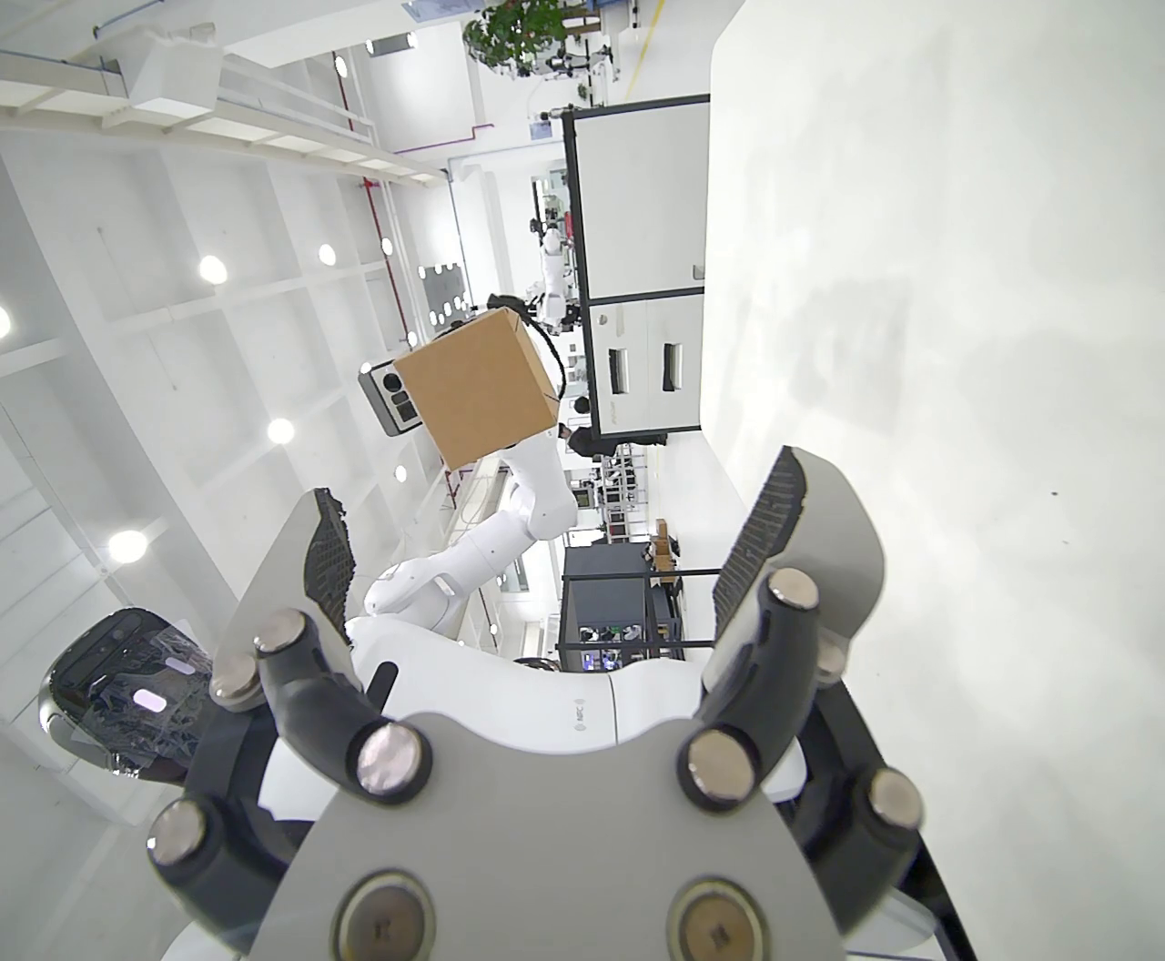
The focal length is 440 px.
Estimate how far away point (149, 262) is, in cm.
320.3
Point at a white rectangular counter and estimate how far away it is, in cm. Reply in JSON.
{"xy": [956, 364], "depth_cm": 22.5}
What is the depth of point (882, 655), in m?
0.306
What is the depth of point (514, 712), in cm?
48.0
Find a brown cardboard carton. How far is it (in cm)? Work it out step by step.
Location: (477, 398)
Edge pixels: (452, 331), (509, 446)
Apparent span = sqrt((509 - 452)^2 + (446 - 331)^2) = 128 px
Physical span: about 8.0 cm
Depth = focal length * physical span / apparent span = 440 * 8.0 / 128 = 27.5 cm
